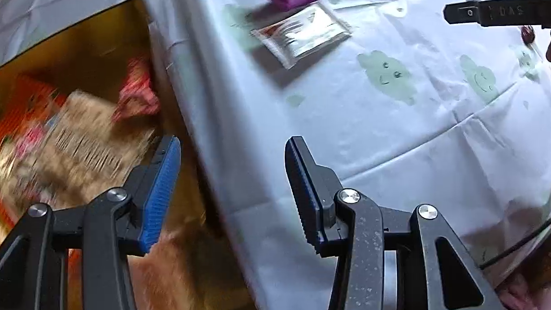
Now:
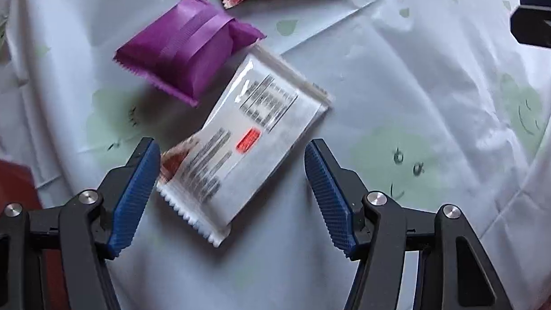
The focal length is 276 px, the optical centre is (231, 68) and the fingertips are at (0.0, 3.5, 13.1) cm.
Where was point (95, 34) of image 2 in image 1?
out of view
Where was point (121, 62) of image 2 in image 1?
out of view
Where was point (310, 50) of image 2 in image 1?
[344, 12]
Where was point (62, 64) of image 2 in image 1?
out of view
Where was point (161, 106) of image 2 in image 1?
[264, 16]
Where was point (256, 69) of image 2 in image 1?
[316, 9]
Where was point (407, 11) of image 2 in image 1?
[401, 9]
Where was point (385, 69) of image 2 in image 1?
[384, 29]
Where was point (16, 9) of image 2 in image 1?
out of view
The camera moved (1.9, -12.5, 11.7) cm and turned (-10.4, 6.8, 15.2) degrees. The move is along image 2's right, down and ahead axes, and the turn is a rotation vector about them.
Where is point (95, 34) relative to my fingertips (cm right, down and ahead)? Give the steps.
Same point in image 1: out of view, so can't triangulate
Depth by eye ≈ 17.0 cm
Right of the camera ≈ -9.2 cm
Down from the camera ≈ -2.3 cm
From the fingertips = (right, down, depth) - fingertips = (-9.2, -2.3, 17.0) - (0.0, 3.5, 13.1) = (-9.2, -5.8, 3.9) cm
Between the fingers? no
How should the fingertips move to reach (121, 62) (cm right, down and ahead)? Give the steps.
Same point in image 1: out of view, so can't triangulate
Depth by eye ≈ 13.8 cm
Right of the camera ≈ -5.8 cm
Down from the camera ≈ -0.4 cm
From the fingertips = (right, down, depth) - fingertips = (-5.8, -0.4, 13.8) - (0.0, 3.5, 13.1) = (-5.8, -3.9, 0.7) cm
Between the fingers? no
